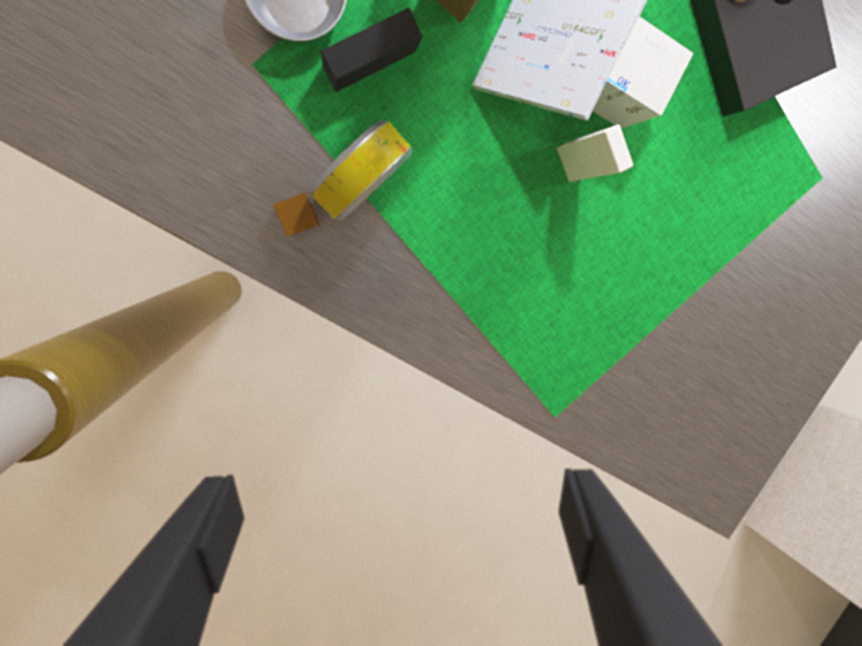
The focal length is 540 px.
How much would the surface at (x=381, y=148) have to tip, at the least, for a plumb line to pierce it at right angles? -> 27°
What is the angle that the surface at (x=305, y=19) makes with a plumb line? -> 90°
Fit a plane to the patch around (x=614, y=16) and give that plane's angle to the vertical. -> 49°
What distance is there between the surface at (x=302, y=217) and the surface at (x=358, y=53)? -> 13.6 centimetres
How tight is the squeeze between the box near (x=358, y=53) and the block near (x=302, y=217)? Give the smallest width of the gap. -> 8.9 centimetres
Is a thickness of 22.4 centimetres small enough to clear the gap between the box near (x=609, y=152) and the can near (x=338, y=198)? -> no
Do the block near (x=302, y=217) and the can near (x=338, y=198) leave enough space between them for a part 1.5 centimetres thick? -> no
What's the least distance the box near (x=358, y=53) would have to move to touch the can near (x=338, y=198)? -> 4.2 centimetres
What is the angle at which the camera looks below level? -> 75°
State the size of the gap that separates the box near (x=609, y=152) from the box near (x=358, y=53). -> 15.3 centimetres
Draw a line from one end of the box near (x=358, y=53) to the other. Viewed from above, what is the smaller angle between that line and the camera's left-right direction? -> 27°
